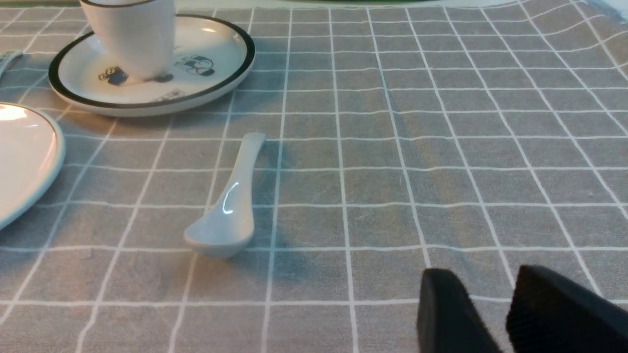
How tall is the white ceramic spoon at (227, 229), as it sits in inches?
0.9 in.

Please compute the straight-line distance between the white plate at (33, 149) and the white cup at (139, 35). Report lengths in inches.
5.1 in.

